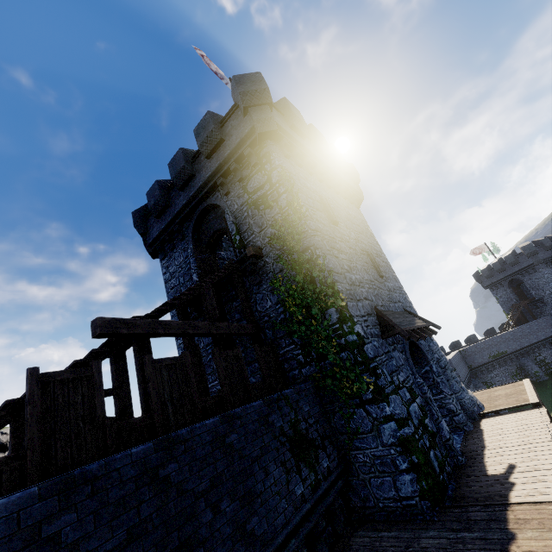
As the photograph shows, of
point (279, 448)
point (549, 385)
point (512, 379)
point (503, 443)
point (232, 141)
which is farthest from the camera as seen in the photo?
point (512, 379)

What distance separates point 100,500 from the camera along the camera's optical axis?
373cm

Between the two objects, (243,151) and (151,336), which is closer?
(151,336)

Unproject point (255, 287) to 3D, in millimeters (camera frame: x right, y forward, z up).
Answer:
(-851, 11594, -489)

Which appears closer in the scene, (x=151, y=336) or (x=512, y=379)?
(x=151, y=336)

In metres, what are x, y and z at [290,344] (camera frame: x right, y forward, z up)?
(0.53, 10.23, -2.54)

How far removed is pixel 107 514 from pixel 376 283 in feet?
39.6

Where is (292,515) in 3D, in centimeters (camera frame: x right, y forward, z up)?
(37, 607, -526)

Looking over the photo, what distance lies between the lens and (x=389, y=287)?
570 inches

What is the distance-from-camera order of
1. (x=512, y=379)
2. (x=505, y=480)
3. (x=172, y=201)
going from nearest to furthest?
(x=505, y=480)
(x=172, y=201)
(x=512, y=379)

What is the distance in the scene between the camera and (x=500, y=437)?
10133mm

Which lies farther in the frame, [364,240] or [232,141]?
[364,240]

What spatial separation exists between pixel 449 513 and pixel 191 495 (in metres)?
6.49

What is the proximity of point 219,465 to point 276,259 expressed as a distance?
7.25 meters

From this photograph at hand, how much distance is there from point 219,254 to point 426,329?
1148 cm

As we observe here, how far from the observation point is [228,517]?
195 inches

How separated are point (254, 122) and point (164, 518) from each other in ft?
42.0

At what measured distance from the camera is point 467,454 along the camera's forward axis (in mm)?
9805

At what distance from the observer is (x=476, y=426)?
12.0m

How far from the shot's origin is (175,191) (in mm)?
15477

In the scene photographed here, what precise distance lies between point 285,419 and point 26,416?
17.7 ft

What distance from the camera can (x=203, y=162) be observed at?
14000 millimetres

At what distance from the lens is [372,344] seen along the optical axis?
912 centimetres
